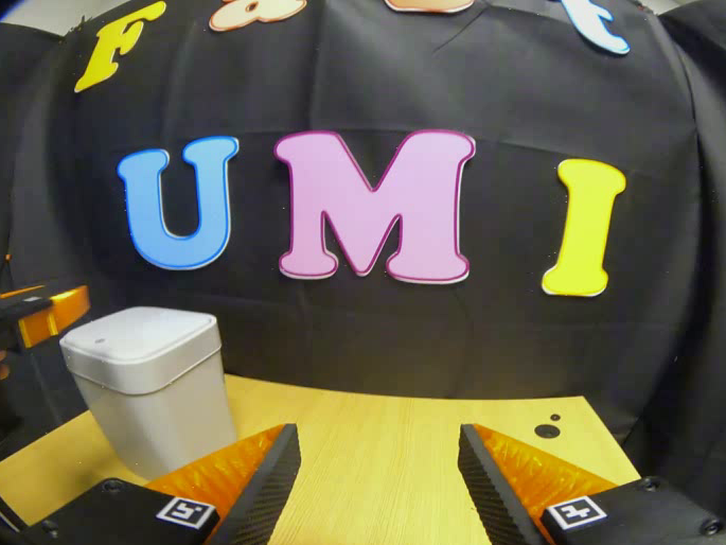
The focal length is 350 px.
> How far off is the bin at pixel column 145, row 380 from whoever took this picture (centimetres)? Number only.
30.3
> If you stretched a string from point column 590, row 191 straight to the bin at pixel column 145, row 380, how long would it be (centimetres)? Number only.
78.0
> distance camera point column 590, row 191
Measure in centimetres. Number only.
53.0
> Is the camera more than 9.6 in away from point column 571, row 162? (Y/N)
Y.
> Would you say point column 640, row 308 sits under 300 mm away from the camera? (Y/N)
N.
